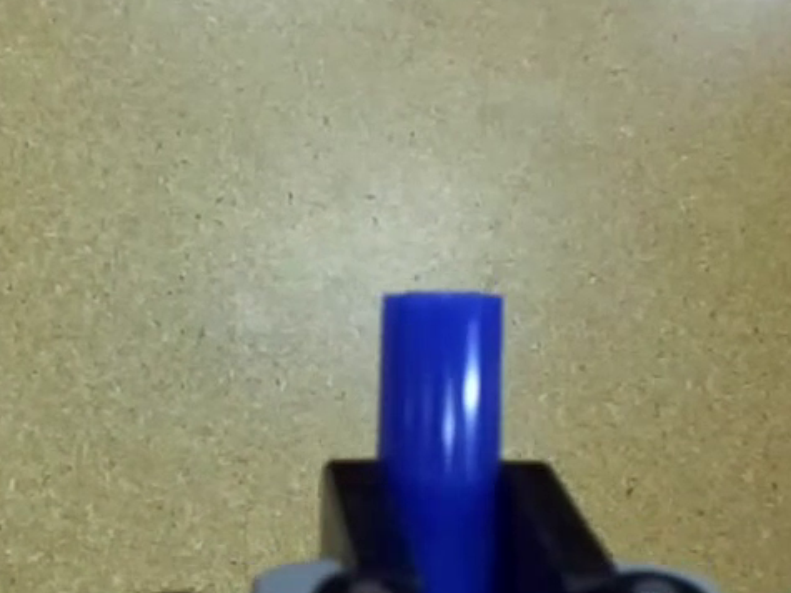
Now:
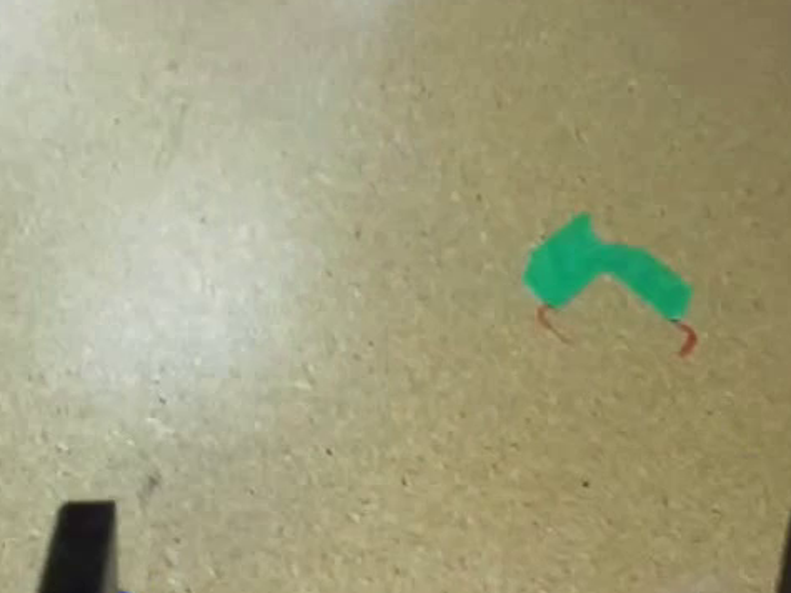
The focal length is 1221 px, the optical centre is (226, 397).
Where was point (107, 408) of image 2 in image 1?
out of view
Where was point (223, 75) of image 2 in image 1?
[546, 252]
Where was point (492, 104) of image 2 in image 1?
out of view
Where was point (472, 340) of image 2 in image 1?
out of view
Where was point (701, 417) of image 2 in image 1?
out of view
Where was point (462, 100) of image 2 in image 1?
out of view
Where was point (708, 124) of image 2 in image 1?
out of view
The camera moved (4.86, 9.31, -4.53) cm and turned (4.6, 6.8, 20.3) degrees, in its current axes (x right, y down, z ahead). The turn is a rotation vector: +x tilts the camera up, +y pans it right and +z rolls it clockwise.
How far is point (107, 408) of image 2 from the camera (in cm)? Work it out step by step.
Same point in image 1: out of view, so can't triangulate
Depth by eye: about 42.0 cm
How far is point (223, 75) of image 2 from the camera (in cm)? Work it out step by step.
Same point in image 1: (546, 252)
Lens distortion: small
Corrected for the turn = (546, 252) rotated by (-4.6, -6.8, -20.3) degrees = (345, 277)
Shift in y = 277 - 75 = 202 px
Pixels from centre = 277 - 397 = -120 px
Depth = (focal length * move down - pixels from centre * move ahead) / shift = (1221 * 9.31 - (-120) * (-4.53)) / 202 = (11367.51 - 543.6) / 202 = 10823.91 / 202 = 53.6 cm
